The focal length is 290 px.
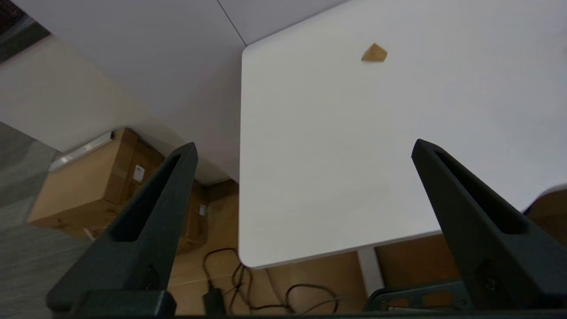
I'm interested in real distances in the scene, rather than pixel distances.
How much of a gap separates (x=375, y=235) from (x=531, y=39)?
40.9 cm

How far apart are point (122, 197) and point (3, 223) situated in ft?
6.763

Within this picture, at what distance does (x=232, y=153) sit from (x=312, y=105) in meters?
0.716

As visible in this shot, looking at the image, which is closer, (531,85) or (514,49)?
(531,85)

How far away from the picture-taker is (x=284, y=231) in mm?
465

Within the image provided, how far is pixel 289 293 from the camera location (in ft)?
3.725

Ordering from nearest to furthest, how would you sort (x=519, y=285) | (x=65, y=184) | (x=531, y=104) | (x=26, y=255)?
(x=519, y=285), (x=531, y=104), (x=65, y=184), (x=26, y=255)

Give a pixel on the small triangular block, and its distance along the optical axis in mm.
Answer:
(374,53), 578 mm

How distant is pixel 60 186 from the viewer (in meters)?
1.081

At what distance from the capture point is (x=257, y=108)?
2.110 ft

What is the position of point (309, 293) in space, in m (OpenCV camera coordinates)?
(0.084, 0.506, 1.104)

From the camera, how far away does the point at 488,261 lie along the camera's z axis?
78mm

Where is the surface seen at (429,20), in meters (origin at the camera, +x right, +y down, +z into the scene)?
(0.284, -0.286, 0.567)

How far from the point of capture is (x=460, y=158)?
41.1cm

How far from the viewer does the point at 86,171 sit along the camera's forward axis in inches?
41.51

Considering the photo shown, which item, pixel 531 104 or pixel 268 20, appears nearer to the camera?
pixel 531 104

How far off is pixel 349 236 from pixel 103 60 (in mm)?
825

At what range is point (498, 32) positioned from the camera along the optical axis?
1.606ft
